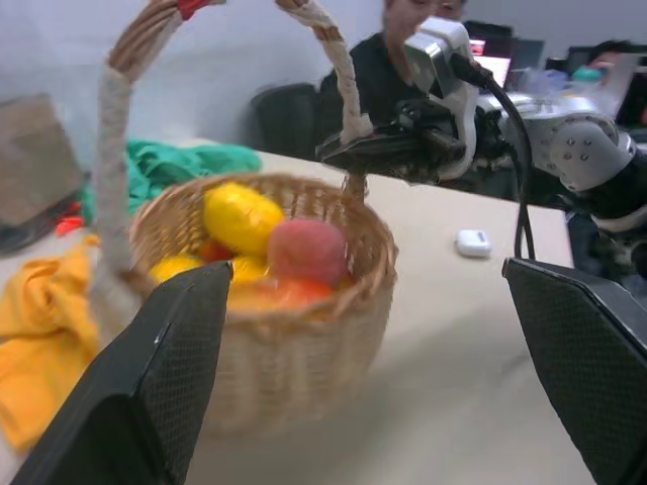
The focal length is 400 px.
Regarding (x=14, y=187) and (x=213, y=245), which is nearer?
(x=213, y=245)

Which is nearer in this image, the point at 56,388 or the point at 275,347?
the point at 275,347

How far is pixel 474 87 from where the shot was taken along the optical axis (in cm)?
26.7

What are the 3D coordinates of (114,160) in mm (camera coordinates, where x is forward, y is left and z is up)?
(171, 88, 37)

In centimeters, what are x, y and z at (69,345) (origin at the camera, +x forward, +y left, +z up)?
(34.1, 21.5, -8.7)

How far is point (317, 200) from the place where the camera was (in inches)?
14.44

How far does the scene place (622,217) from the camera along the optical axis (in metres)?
0.30

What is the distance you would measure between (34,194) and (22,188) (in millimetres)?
18

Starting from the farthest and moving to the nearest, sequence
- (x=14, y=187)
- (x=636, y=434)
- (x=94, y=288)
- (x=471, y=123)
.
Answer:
(x=14, y=187) → (x=471, y=123) → (x=94, y=288) → (x=636, y=434)

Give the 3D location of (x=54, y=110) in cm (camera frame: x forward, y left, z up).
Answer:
(56.8, 38.1, 19.3)

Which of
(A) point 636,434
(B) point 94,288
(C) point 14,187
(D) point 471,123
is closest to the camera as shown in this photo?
(A) point 636,434

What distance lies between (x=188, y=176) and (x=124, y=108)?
472 mm

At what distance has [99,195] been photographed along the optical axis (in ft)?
0.57

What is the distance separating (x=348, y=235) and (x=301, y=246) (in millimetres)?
53

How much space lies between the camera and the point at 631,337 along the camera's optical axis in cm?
6.0

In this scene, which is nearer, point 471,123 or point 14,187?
point 471,123

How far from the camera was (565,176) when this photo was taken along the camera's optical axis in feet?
0.99

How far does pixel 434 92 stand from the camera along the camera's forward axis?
276 mm

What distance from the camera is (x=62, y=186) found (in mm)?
595

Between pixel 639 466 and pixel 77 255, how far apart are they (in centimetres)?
47.3

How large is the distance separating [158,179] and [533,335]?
24.94 inches

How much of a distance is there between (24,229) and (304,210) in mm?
426

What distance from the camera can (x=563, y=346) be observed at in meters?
0.08
